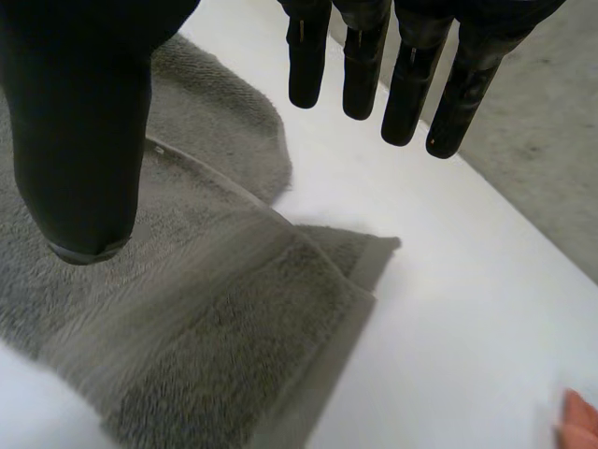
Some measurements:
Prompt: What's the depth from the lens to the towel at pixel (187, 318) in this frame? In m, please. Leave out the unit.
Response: 0.204

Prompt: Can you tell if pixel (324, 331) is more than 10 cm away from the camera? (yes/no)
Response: yes

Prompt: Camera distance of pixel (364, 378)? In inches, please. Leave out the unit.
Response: 9.0

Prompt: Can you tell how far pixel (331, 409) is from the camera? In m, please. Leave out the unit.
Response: 0.207

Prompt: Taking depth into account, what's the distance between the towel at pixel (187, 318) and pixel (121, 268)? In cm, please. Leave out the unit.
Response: 4.7

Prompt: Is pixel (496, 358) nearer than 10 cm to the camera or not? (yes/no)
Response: no

